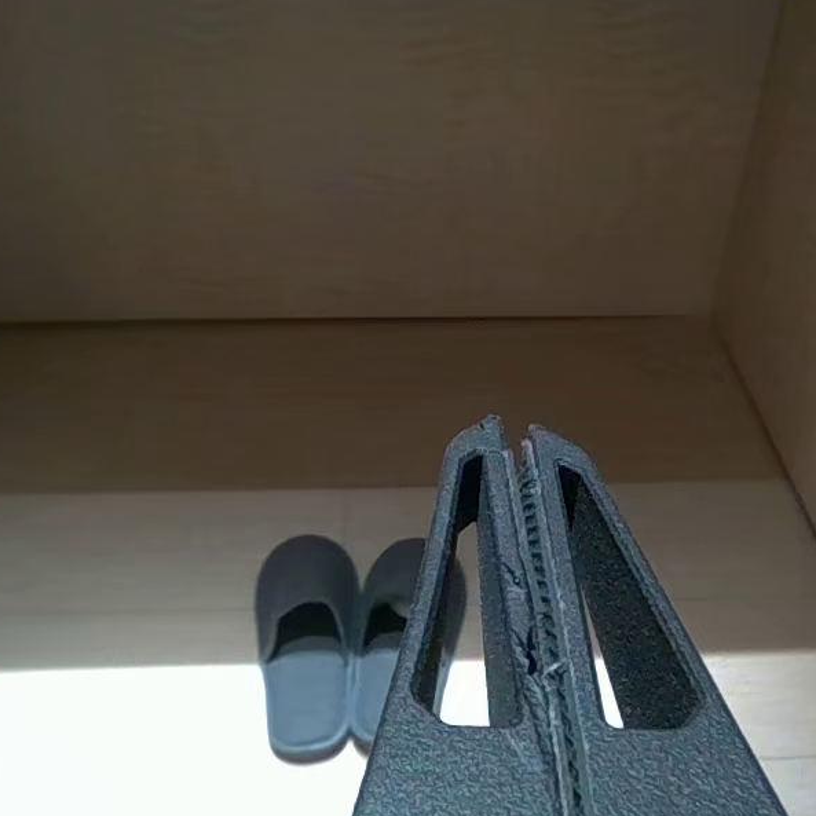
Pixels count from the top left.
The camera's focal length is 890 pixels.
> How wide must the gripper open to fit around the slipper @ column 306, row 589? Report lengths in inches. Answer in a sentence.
The width across the slipper @ column 306, row 589 works out to 3.3 in.
